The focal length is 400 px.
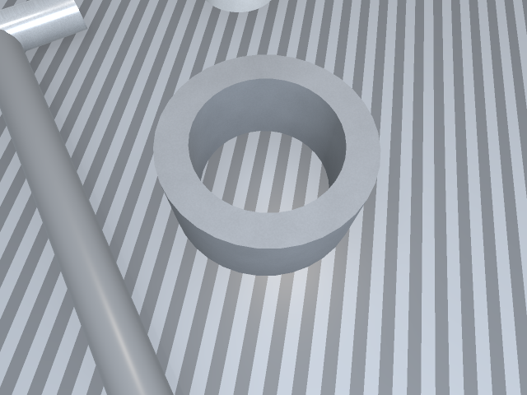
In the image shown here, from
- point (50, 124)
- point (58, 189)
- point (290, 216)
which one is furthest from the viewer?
point (50, 124)

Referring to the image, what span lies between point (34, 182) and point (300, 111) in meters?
0.147

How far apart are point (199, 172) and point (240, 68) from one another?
6.2 centimetres

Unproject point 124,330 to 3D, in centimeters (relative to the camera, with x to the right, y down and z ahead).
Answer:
(-6.2, 5.9, 17.8)

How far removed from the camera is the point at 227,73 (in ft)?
0.686

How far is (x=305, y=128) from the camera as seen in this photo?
0.773ft

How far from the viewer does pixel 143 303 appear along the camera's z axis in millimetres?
206

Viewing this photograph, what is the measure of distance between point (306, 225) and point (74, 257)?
0.363 feet

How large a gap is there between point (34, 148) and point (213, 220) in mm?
114

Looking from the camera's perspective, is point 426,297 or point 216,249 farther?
point 426,297

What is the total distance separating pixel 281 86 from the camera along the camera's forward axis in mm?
213

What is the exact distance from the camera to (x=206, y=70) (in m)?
0.210

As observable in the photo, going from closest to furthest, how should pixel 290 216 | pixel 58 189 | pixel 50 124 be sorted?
pixel 290 216, pixel 58 189, pixel 50 124

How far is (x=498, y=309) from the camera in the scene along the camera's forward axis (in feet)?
0.685

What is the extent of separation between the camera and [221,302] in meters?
0.207

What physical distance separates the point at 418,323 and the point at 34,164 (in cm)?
21.6

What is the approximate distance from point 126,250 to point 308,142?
123 millimetres

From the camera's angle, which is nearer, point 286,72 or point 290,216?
point 290,216

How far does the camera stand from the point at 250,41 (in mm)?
283

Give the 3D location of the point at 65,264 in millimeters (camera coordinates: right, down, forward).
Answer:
(-94, 32, 190)

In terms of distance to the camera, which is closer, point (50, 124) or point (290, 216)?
point (290, 216)

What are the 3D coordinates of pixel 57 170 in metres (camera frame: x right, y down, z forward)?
(-0.108, -0.014, 0.210)

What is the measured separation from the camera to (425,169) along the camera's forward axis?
0.796 ft
